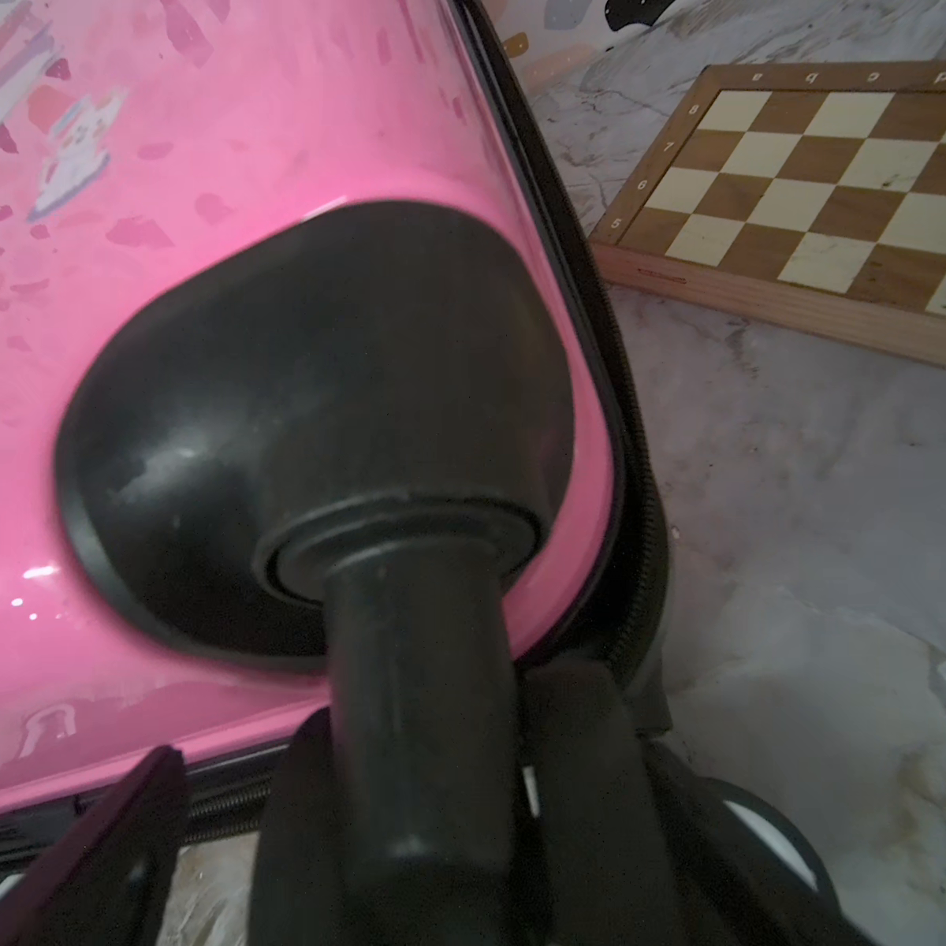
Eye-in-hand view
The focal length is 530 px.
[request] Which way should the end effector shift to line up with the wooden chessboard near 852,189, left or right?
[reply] right
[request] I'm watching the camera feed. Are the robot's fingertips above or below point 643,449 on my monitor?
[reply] below
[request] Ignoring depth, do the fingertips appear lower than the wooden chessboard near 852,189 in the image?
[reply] yes
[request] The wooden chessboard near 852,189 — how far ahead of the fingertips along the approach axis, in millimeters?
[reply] 190 millimeters
